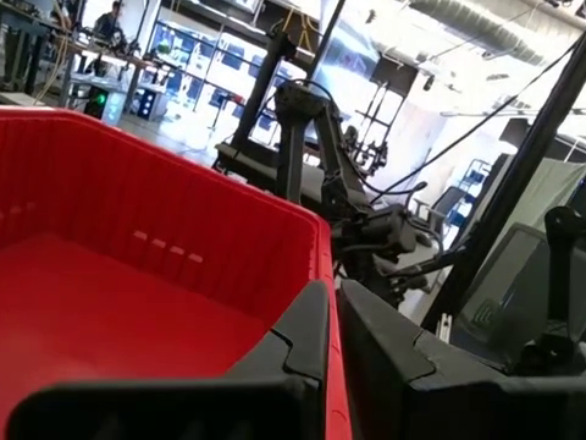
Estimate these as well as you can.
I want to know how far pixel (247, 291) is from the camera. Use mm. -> 590mm
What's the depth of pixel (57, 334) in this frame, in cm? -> 41.4cm
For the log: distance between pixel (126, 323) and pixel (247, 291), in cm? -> 17.7cm
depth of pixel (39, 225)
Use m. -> 0.554m
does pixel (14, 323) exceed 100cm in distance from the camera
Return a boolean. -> false
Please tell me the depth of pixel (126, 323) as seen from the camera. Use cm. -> 47.2cm
